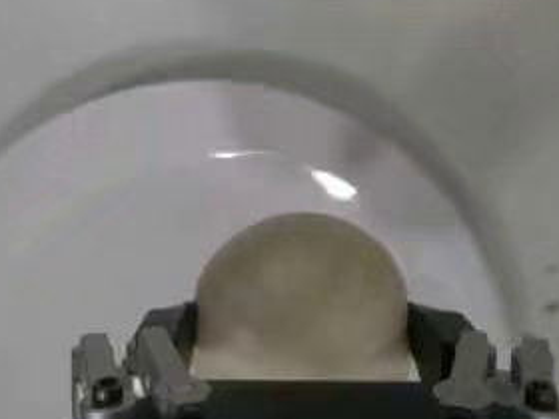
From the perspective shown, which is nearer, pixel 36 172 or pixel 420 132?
pixel 36 172

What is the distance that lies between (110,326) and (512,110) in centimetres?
24.8

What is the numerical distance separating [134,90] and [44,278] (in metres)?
0.111

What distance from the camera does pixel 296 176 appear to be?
0.343m

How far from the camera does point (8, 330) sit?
348mm

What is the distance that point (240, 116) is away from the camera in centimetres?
33.0

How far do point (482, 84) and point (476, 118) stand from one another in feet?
0.062

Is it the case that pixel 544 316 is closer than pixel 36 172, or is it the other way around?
pixel 36 172

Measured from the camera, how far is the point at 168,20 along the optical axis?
1.123 feet

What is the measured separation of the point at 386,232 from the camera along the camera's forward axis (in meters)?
0.348

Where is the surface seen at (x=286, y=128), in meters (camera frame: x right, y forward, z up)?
(0.004, 0.332, 0.042)

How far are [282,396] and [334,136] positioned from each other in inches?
7.43

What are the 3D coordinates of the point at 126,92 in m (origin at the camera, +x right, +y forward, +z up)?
(-0.076, 0.320, 0.058)

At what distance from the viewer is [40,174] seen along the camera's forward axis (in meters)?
0.329

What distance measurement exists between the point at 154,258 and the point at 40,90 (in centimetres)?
10.8

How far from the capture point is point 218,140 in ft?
1.100

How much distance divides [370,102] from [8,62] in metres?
0.194

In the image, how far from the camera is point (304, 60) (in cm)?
34.9

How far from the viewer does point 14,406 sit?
0.354 metres

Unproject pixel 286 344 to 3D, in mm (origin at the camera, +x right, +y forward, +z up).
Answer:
(2, 219, -44)
